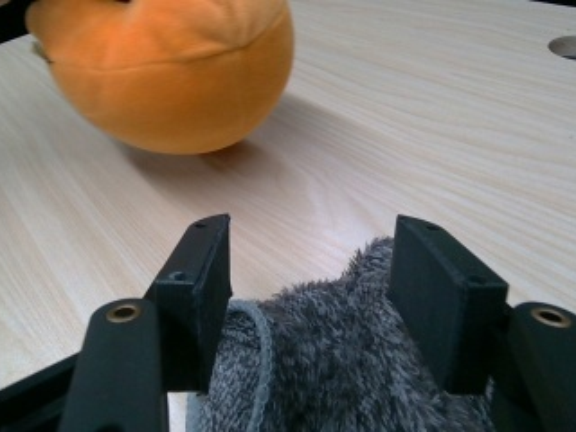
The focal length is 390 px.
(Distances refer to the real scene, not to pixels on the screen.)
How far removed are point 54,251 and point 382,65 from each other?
28.7 cm

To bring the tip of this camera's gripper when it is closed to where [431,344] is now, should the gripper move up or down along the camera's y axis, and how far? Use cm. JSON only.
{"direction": "down", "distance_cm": 2.1}

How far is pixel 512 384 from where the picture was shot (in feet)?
0.22

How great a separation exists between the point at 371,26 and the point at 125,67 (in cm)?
29.9

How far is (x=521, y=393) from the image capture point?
0.211 feet

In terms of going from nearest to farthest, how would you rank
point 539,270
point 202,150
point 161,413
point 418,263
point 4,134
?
1. point 161,413
2. point 418,263
3. point 539,270
4. point 202,150
5. point 4,134

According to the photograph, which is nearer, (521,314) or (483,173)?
(521,314)

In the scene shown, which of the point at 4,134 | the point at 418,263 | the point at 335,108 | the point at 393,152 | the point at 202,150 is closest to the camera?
the point at 418,263

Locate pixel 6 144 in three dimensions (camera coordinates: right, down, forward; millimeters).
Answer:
(-231, -58, 309)

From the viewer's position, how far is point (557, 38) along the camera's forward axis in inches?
13.50

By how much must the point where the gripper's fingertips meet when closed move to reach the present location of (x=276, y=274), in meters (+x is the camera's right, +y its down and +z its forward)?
(-0.011, 0.023, 0.083)

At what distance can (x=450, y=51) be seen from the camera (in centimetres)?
34.5

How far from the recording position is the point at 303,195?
23.4cm

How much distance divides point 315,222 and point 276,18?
10.7 cm

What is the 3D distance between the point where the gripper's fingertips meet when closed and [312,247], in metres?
0.09

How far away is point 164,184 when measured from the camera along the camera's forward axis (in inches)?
9.98

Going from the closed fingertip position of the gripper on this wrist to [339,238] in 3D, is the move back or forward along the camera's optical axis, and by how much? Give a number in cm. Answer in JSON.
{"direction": "forward", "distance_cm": 9.6}

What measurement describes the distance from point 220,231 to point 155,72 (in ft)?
0.40

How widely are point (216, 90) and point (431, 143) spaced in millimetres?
145

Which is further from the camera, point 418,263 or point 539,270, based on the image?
point 539,270

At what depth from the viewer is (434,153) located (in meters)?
0.25

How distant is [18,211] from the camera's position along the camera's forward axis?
0.816 feet

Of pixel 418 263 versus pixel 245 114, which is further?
pixel 245 114

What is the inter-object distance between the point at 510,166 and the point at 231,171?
170 millimetres

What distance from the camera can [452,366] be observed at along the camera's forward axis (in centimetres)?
7.6

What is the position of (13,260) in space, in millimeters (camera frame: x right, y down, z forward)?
(-159, 25, 219)

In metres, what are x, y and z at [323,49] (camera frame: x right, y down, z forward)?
(0.033, -0.158, 0.373)
